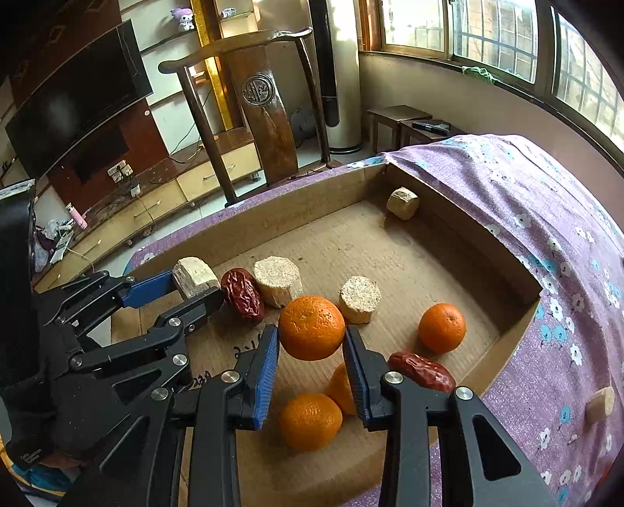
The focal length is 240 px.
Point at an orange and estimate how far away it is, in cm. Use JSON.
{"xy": [311, 326], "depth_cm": 10.7}
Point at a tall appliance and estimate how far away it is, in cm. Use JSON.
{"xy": [339, 71], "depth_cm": 123.5}
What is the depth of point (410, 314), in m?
0.165
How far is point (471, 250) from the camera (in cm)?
17.9
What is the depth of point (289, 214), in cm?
21.9
